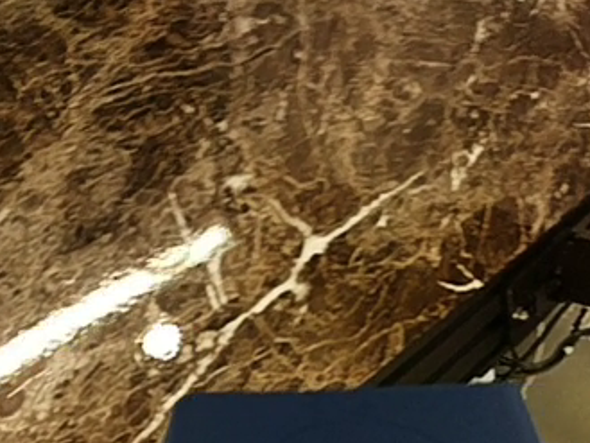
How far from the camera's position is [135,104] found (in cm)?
27.6

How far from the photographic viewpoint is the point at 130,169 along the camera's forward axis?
0.28m

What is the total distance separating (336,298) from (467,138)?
0.16 metres

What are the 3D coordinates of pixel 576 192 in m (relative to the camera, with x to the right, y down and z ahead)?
(0.276, -0.032, 0.563)

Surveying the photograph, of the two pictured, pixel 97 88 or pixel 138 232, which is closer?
pixel 97 88

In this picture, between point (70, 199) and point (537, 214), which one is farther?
point (537, 214)

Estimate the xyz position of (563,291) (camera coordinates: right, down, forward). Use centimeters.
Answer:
(25.0, 6.3, 53.3)

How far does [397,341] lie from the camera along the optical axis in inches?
16.66

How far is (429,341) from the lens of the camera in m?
0.45

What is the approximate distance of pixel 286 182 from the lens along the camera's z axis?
33.8 cm

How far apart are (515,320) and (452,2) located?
275 millimetres

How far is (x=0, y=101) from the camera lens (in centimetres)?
23.6

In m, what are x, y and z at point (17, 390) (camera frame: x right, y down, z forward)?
(-0.130, 0.075, 0.259)

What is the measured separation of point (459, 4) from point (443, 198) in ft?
0.46

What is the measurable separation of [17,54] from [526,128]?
0.39 metres

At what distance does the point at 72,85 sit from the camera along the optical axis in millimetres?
255

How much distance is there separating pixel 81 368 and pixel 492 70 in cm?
34.9

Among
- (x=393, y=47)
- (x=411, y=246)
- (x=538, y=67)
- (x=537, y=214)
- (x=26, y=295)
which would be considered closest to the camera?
(x=26, y=295)

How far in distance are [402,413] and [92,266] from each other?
0.22m

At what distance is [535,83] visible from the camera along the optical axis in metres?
0.48

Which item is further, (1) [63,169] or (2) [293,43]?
(2) [293,43]

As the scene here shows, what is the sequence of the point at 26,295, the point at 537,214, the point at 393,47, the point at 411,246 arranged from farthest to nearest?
the point at 537,214, the point at 411,246, the point at 393,47, the point at 26,295

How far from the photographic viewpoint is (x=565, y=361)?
0.61 metres
